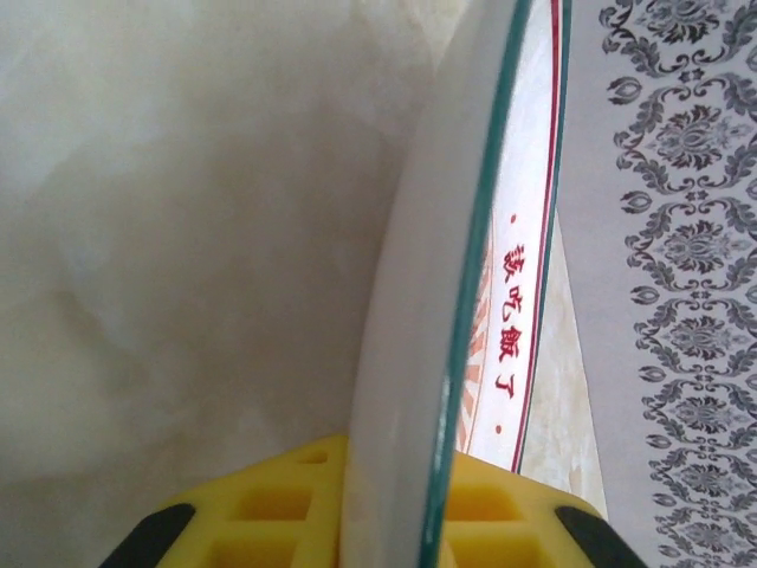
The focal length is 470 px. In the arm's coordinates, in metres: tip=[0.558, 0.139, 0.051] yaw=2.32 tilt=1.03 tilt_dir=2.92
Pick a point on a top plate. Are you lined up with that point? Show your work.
Top plate: at (487, 136)
Going straight down, the gripper lands at: (274, 434)
Gap right in the picture ≈ -0.023 m (measured in the arm's xy plane; from this camera angle, the point appears right of the landing spot)
Gap up in the picture ≈ 0.052 m
Picture right, in the arm's axes = (cos(yaw), sin(yaw)) = (cos(2.32), sin(2.32)) = (-0.681, 0.732)
Picture up, in the arm's axes = (-sin(yaw), cos(yaw)) = (-0.732, -0.681)
Move = gap right × picture right + gap up × picture up = -0.023 × (-0.681, 0.732) + 0.052 × (-0.732, -0.681) = (-0.022, -0.052) m
Goal = tip + move = (0.558, 0.139) + (-0.022, -0.052) = (0.536, 0.087) m
Distance to move = √((-0.022)² + (-0.052)²) = 0.056 m
Lined up (within 0.02 m)? 0.056 ≥ 0.02, so no
